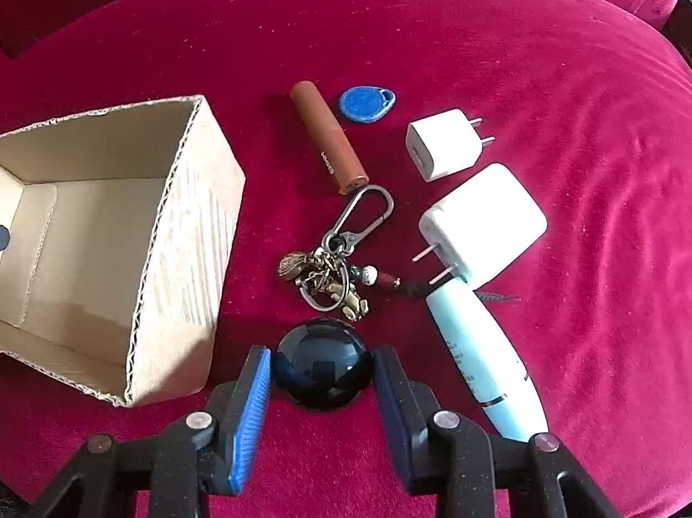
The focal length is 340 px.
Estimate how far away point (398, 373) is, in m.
0.097
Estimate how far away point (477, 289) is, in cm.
15.7
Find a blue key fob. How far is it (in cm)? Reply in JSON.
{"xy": [364, 105], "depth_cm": 18.2}
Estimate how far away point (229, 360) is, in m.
0.159
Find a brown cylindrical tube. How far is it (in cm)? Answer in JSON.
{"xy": [340, 158], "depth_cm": 16.6}
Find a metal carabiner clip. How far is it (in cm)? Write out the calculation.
Location: (340, 243)
Endpoints: (344, 208), (369, 233)
Span in pixels = √((369 - 344)² + (233 - 208)²) = 35 px
Actual span ≈ 1.8 cm
Distance = focal length × actual span / span in pixels = 340 × 1.8 / 35 = 17.5 cm
